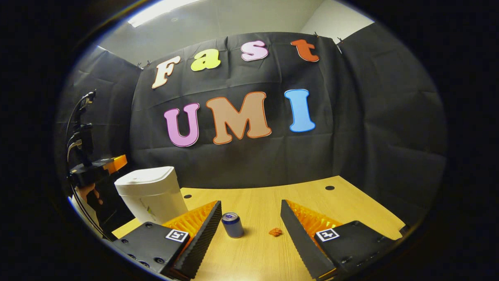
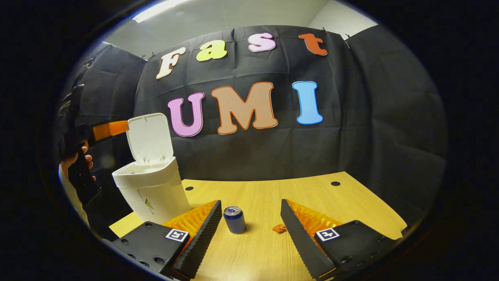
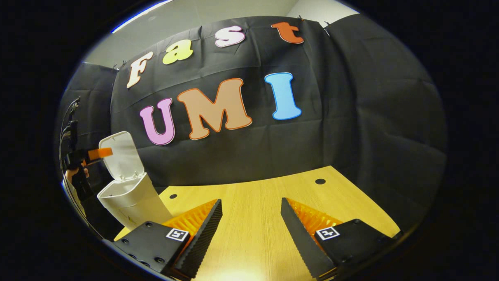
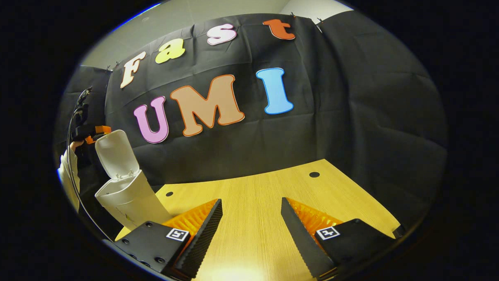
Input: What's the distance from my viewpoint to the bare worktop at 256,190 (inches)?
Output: The range from the camera to the bare worktop at 256,190 is 24.5 in.
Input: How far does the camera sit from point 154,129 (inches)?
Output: Point 154,129 is at a depth of 27.6 in.
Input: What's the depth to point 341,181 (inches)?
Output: The estimated depth of point 341,181 from the camera is 20.6 in.
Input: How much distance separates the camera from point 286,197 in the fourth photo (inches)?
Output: The depth at point 286,197 in the fourth photo is 20.7 in.
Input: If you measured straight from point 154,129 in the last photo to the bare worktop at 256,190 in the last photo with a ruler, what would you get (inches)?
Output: The estimated distance from the bare worktop at 256,190 in the last photo to point 154,129 in the last photo is 28.8 in.
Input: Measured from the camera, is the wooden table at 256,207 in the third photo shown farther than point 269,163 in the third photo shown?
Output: no
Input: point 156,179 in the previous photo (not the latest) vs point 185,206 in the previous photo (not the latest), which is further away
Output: In terms of distance to the camera, between point 156,179 in the previous photo (not the latest) and point 185,206 in the previous photo (not the latest) the larger belongs to point 156,179 in the previous photo (not the latest).
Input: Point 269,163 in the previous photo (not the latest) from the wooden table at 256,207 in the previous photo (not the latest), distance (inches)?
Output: A straight line from point 269,163 in the previous photo (not the latest) to the wooden table at 256,207 in the previous photo (not the latest) would be 12.2 in long.
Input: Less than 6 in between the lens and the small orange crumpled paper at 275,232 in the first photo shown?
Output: no
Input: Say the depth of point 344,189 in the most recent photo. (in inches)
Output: Measured from the camera, point 344,189 in the most recent photo is 17.9 in away.
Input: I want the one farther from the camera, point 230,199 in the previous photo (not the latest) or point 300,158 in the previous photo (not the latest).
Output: Of point 230,199 in the previous photo (not the latest) and point 300,158 in the previous photo (not the latest), the more distant from the viewpoint is point 300,158 in the previous photo (not the latest).
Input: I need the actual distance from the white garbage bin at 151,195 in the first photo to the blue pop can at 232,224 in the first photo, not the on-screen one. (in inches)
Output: Going straight from the white garbage bin at 151,195 in the first photo to the blue pop can at 232,224 in the first photo covers 10.6 in.
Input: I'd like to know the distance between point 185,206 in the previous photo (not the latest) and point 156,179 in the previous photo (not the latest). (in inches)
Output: The segment joining point 185,206 in the previous photo (not the latest) and point 156,179 in the previous photo (not the latest) has a length of 16.0 in.
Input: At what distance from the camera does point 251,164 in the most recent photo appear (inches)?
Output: Point 251,164 in the most recent photo appears at a camera distance of 30.8 in.
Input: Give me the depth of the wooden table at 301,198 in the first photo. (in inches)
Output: Measured from the camera, the wooden table at 301,198 in the first photo is 23.3 in away.
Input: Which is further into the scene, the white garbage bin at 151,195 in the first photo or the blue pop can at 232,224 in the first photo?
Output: Of the two, the white garbage bin at 151,195 in the first photo and the blue pop can at 232,224 in the first photo, the farther is the blue pop can.
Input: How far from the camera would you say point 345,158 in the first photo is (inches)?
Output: The distance between the lens and point 345,158 in the first photo is 30.0 in.
